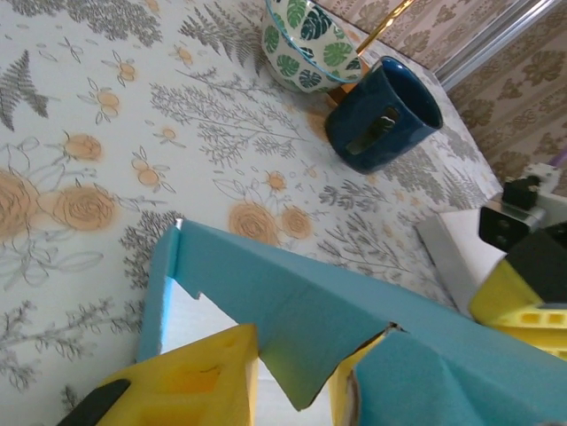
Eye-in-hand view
- the dark blue mug actual length (centimetres): 11.7
- the dark blue mug aperture needed (centimetres): 8.2
- the leaf-patterned bowl depth estimate (centimetres): 31.7
